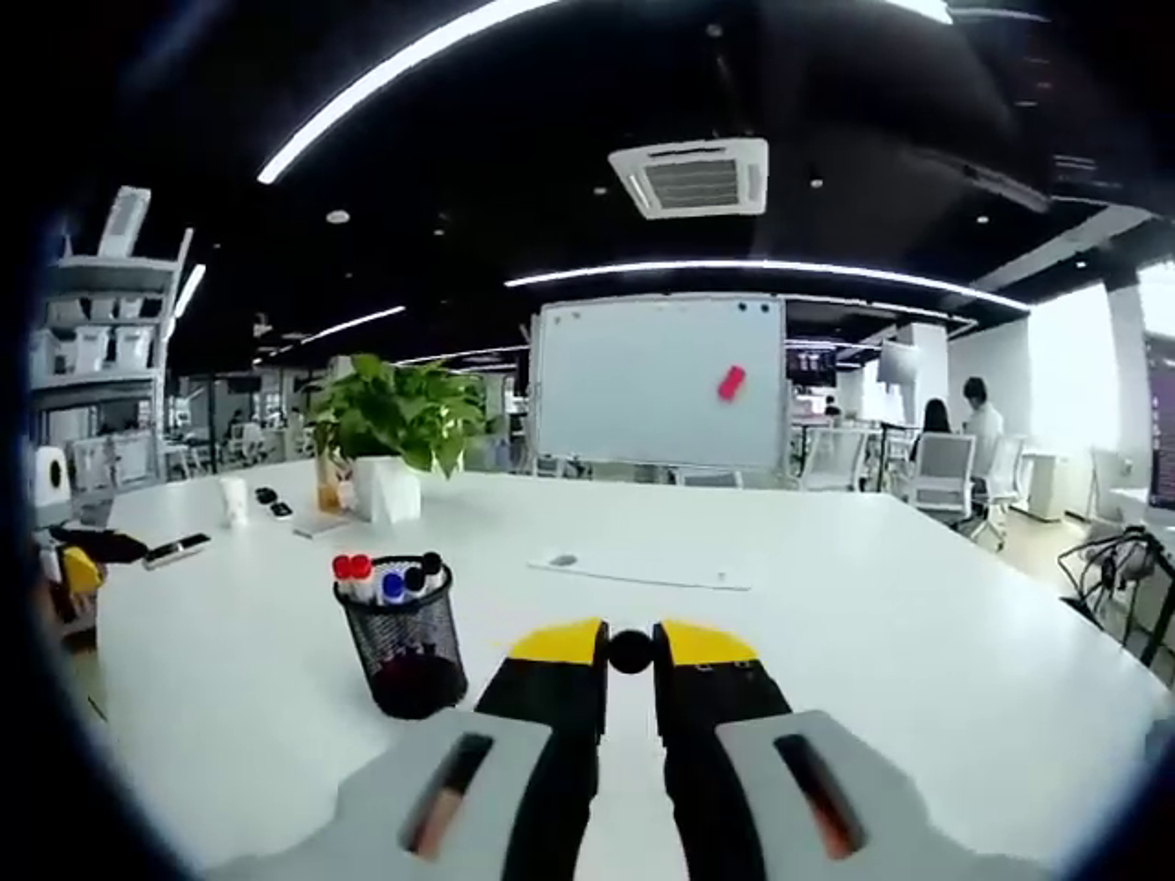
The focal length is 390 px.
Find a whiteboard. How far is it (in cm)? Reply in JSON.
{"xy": [630, 371], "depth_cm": 134.2}
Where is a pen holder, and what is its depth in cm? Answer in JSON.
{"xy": [406, 641], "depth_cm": 19.8}
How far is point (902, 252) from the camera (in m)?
2.70
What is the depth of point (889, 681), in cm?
21.7
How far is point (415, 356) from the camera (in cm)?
502.3
